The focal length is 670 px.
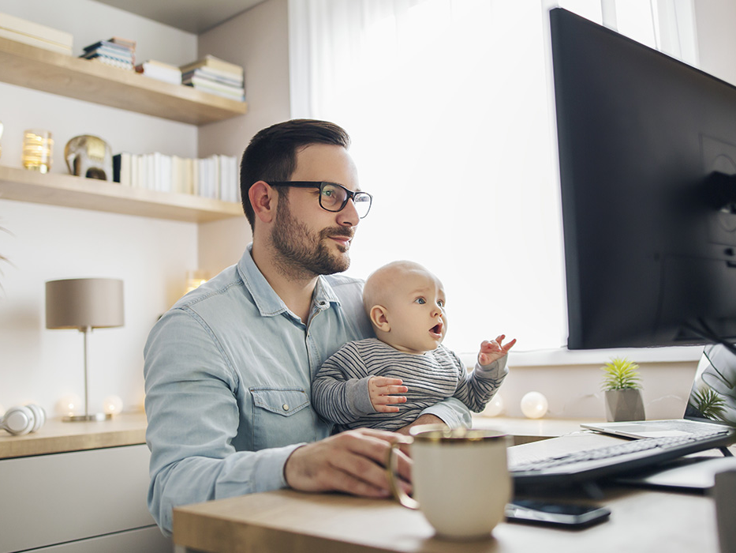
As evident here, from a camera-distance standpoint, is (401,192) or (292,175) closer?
(292,175)

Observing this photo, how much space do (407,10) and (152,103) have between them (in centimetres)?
138

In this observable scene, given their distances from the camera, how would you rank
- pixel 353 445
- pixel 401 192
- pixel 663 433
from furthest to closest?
pixel 401 192, pixel 663 433, pixel 353 445

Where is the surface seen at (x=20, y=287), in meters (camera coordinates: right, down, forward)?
(-1.59, 0.05, 2.99)

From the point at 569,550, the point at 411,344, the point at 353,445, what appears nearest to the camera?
the point at 569,550

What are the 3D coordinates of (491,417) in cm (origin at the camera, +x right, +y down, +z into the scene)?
(46, 53, 257)

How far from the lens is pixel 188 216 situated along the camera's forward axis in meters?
3.57

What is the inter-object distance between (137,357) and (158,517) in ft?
8.33

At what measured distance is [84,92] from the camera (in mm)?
3186

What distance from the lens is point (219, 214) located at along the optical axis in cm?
349

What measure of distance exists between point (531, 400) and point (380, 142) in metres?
1.29

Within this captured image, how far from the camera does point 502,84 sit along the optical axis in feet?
8.67

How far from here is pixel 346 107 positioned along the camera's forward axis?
312 cm

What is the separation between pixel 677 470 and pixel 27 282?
2.93 m

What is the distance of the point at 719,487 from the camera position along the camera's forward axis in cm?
45

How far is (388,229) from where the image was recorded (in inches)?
116

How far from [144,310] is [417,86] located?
180 centimetres

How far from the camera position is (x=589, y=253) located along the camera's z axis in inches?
28.9

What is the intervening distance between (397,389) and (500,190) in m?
1.60

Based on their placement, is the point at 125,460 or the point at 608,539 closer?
the point at 608,539

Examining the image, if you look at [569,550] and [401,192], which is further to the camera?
[401,192]

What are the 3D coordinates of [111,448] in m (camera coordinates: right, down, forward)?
(-0.94, 0.63, 2.40)

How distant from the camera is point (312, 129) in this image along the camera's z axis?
1567 mm
